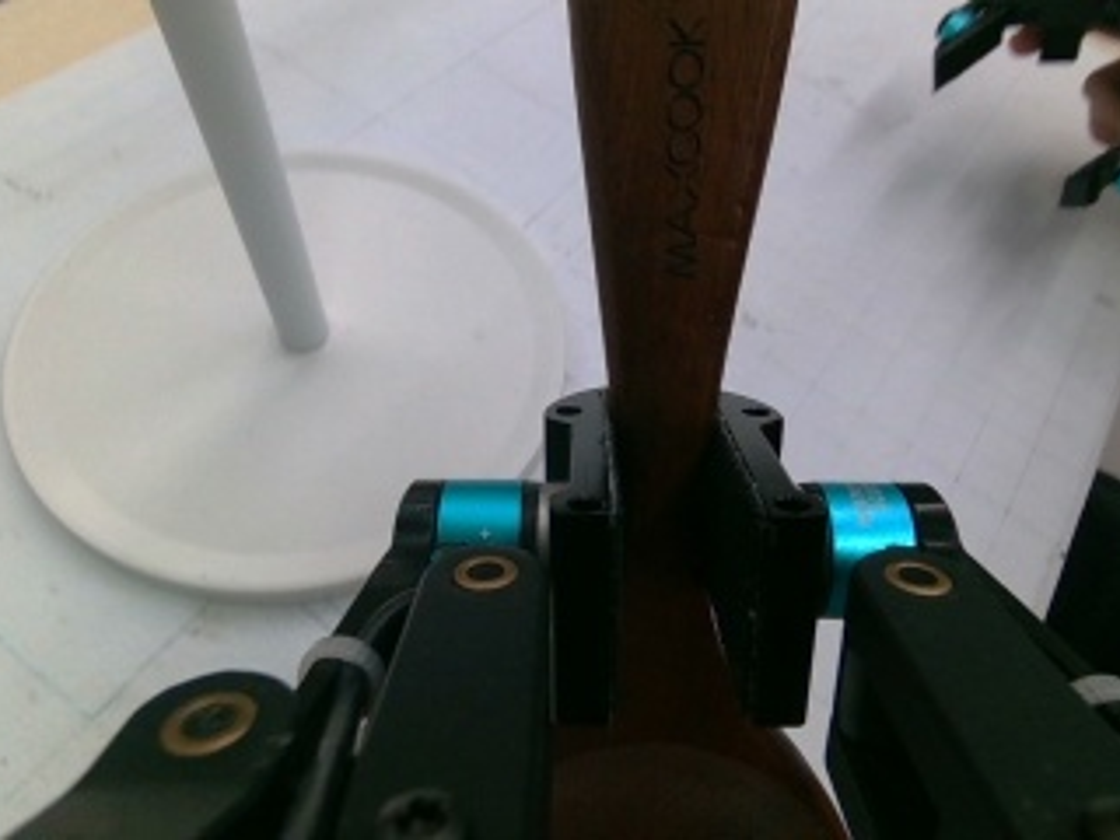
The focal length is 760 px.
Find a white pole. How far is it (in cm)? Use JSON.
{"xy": [281, 257], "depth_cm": 25.2}
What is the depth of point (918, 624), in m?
0.063
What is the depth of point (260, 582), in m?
0.246
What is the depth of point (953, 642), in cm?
6.1
